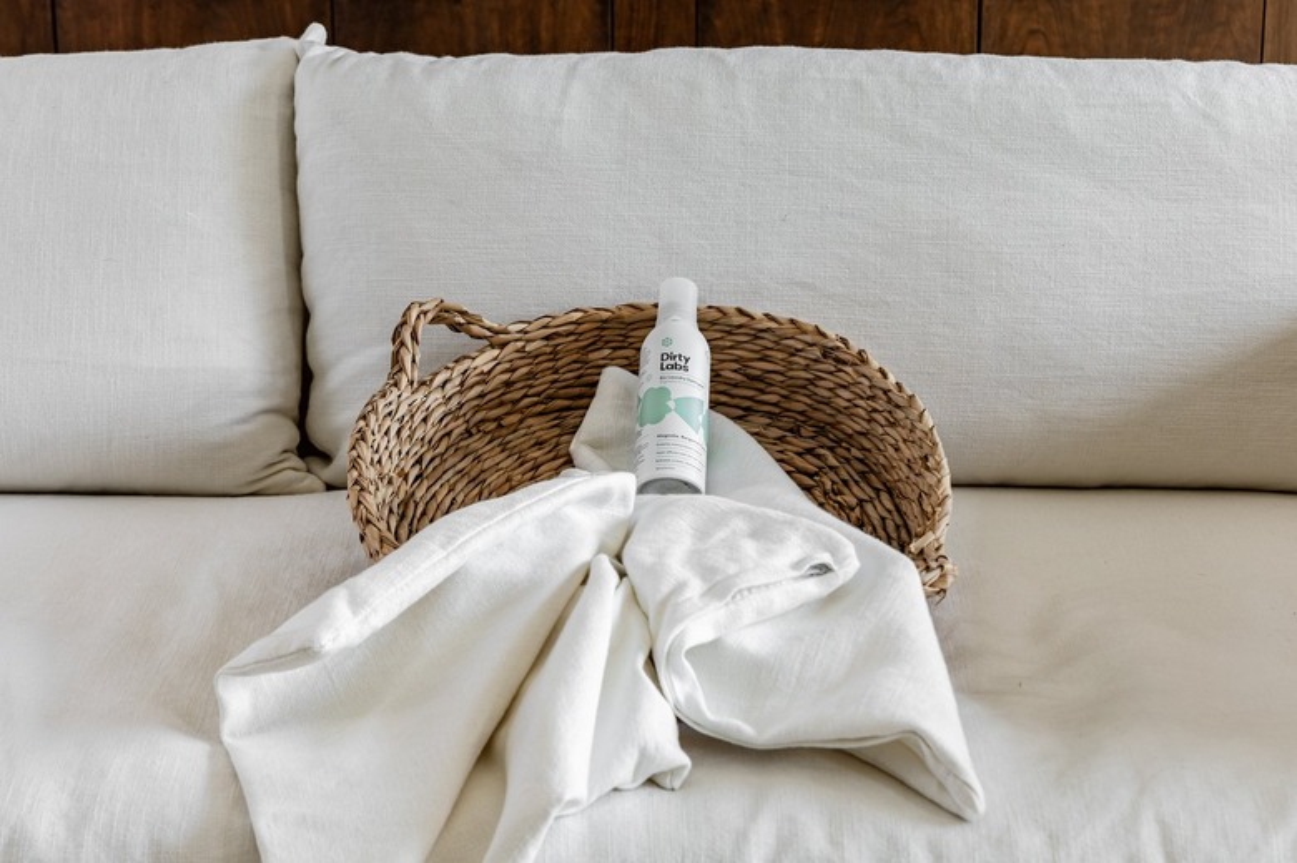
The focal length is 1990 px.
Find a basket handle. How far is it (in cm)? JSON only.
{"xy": [441, 318], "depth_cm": 172.2}
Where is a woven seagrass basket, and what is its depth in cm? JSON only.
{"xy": [557, 384], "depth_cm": 180.0}
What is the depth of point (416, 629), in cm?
142.5
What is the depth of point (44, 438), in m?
1.805
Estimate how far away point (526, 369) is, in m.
1.771
